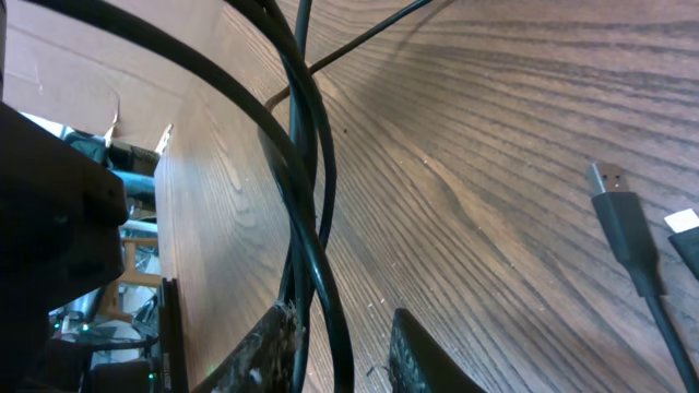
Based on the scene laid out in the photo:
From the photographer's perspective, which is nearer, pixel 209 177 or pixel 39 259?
pixel 39 259

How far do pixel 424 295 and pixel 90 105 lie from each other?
785mm

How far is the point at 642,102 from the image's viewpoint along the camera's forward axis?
0.451 ft

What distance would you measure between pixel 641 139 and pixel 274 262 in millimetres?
268

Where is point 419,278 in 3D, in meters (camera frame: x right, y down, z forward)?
(0.041, 0.047, 0.197)

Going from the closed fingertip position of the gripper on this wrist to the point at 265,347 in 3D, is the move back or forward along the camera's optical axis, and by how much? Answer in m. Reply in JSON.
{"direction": "back", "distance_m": 0.025}

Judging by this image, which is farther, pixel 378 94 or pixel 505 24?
pixel 378 94

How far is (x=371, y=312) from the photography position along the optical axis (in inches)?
8.57

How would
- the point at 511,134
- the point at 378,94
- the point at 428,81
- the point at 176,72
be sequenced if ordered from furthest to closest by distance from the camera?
the point at 176,72, the point at 378,94, the point at 428,81, the point at 511,134

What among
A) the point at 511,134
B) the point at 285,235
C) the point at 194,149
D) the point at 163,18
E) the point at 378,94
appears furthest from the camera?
the point at 163,18

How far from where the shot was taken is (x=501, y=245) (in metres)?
0.167

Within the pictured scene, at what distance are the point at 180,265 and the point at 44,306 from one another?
0.469m

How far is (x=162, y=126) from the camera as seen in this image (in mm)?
776

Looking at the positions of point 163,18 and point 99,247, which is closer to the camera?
point 99,247

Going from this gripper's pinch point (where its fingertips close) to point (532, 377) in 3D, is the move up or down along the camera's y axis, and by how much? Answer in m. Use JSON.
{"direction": "down", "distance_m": 0.040}

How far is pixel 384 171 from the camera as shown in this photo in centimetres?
23.8

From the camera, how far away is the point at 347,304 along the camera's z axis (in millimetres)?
235

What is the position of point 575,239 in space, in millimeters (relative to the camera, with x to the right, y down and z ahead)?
(94, 18, 144)

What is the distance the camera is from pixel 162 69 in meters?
0.721

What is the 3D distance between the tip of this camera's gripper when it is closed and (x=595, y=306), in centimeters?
10.3

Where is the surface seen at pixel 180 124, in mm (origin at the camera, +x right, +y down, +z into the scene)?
(-349, -147, 743)

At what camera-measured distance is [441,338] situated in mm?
178

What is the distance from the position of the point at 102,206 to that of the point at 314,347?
0.636 feet

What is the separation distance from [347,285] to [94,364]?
0.315 meters

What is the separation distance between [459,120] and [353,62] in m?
0.134

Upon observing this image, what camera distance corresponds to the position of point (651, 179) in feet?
0.425

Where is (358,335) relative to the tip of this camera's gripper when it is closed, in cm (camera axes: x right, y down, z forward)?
(0.8, 5.3, 12.6)
